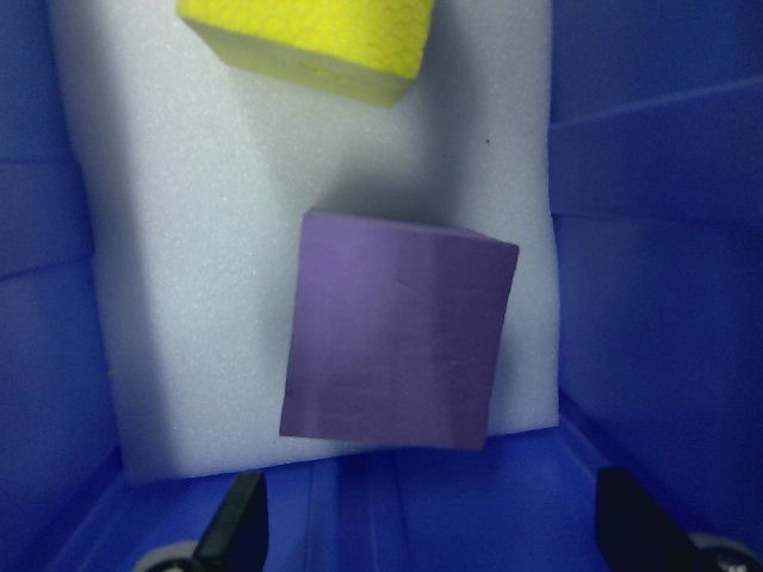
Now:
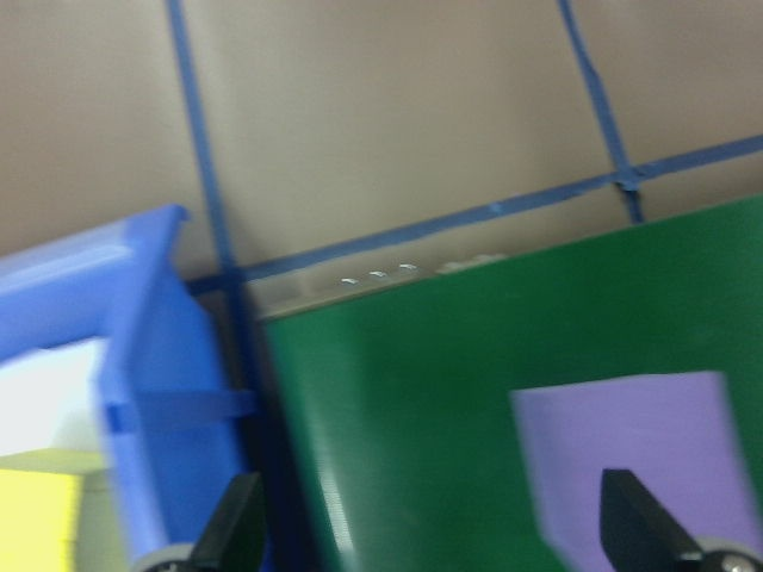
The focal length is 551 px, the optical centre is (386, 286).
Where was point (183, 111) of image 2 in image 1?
out of view
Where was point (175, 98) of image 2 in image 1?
out of view
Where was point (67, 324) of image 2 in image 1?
out of view
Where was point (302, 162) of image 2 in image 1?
out of view
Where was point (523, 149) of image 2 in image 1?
out of view
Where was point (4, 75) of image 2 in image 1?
out of view
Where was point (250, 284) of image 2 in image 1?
out of view
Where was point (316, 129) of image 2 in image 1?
out of view
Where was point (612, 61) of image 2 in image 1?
out of view
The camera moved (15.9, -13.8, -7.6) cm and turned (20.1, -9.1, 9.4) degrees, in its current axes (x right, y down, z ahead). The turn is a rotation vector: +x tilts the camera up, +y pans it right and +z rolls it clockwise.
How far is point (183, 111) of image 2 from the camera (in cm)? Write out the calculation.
Match in image 1: out of view, so can't triangulate
Depth by eye ≈ 35.7 cm
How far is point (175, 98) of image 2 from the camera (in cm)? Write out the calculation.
Match in image 1: out of view, so can't triangulate
Depth by eye ≈ 35.9 cm
